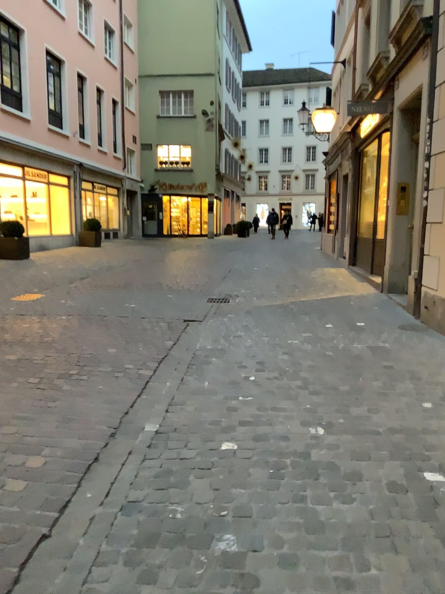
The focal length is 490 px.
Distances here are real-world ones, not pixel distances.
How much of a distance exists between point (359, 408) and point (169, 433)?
1.24 metres

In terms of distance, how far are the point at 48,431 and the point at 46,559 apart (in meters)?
1.05

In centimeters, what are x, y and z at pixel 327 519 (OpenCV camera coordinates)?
(44, 95, 203)

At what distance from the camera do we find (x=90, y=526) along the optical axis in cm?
201

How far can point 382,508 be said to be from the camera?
2.10m

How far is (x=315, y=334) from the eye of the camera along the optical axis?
16.4 ft

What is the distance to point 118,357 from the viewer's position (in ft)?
13.8

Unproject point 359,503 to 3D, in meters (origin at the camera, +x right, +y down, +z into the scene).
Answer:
(0.60, 0.93, 2.14)

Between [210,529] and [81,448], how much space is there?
98cm

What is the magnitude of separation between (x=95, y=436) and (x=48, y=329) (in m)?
2.35

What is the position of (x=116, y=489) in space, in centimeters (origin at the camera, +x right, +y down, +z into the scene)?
(-49, 92, 227)

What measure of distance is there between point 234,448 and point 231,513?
1.94 ft

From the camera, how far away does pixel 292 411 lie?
10.3 feet

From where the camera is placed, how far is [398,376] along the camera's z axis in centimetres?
375

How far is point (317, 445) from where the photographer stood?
2.68 metres

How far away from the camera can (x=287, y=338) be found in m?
4.84

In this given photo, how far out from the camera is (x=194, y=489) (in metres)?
2.26
